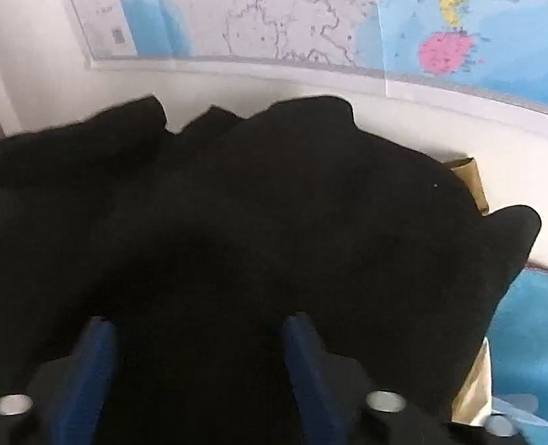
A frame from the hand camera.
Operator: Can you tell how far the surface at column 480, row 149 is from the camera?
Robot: 23.7 cm
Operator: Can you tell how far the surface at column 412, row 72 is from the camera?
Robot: 24.0 cm
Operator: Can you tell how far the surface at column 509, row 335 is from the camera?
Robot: 24.8 cm
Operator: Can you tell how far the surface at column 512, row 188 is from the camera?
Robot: 23.5 cm
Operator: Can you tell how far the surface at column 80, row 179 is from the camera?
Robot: 24.0 cm
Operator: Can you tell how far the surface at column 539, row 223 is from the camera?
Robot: 18.5 cm
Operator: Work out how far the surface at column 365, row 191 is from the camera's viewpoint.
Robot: 19.1 cm
